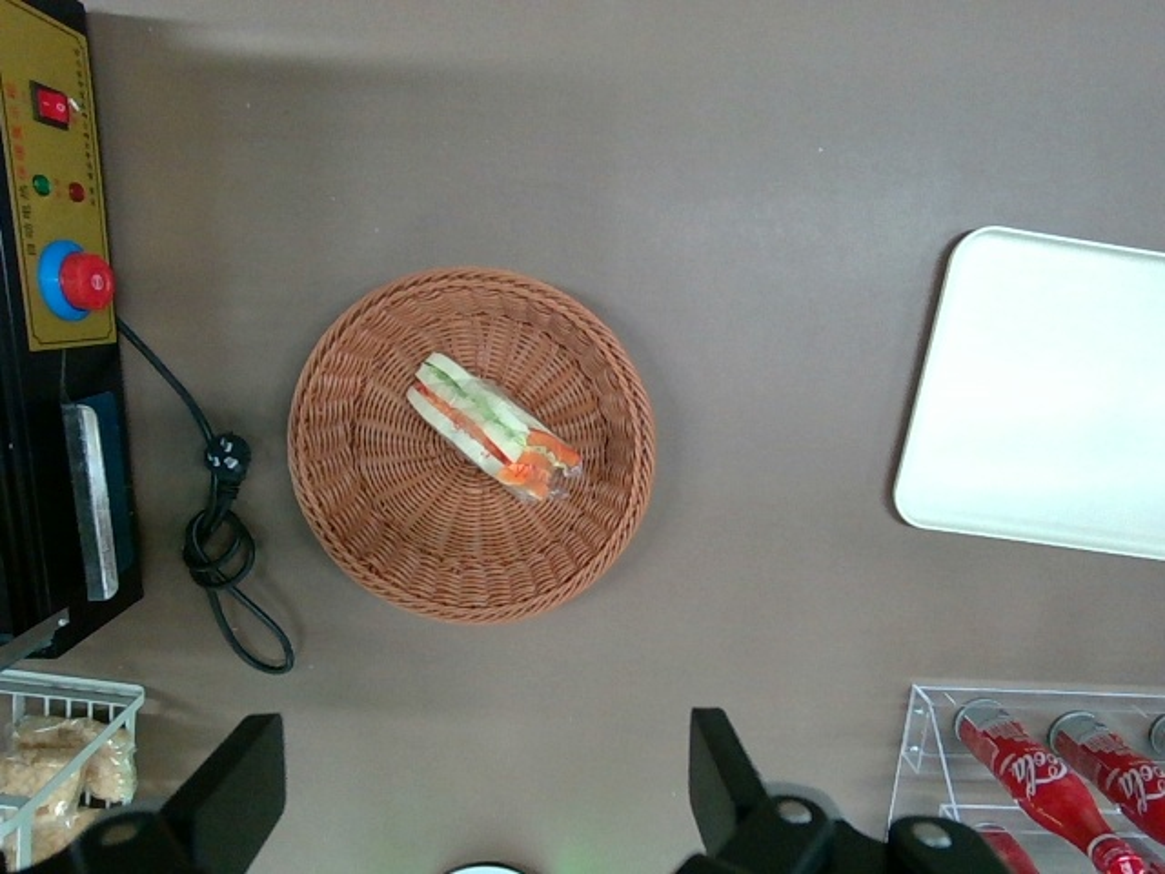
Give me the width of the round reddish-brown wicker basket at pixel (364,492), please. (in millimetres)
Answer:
I'd put it at 300 millimetres.
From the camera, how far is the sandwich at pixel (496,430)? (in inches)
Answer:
It's roughly 20.6 inches from the lens.
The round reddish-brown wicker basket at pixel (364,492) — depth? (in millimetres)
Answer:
The depth is 612 millimetres.
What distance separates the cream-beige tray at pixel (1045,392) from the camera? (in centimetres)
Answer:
I'd say 62.5 centimetres.
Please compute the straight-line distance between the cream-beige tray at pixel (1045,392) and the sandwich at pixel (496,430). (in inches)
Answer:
Around 19.2 inches, point to point.
